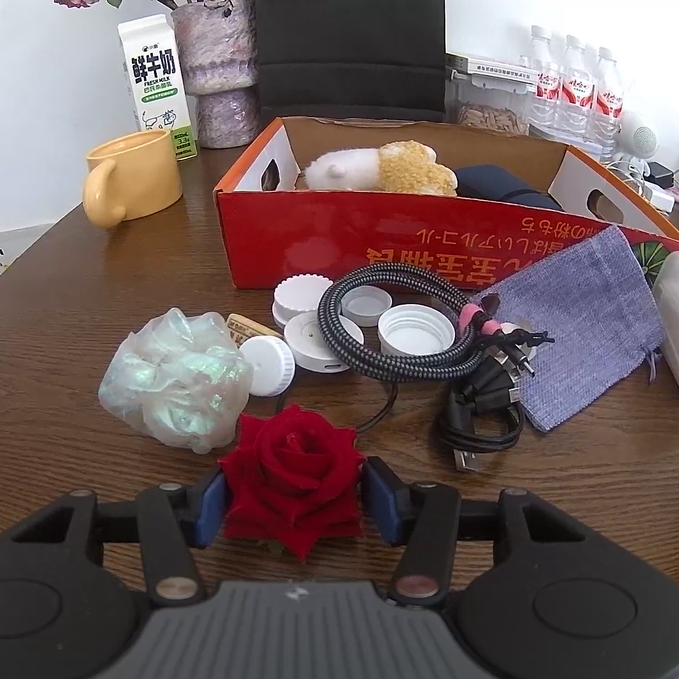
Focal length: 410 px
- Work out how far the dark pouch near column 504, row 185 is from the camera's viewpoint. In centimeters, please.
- Approximately 29.3 cm.
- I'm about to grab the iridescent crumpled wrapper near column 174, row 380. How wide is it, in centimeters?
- Approximately 6.0 cm.
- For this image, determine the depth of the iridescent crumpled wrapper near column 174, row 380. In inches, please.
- Approximately 6.0 in.
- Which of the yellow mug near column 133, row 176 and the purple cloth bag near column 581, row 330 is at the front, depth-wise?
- The purple cloth bag.
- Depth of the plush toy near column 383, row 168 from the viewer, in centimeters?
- Approximately 31.6 cm.
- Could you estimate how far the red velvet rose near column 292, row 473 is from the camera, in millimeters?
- Approximately 130 mm.
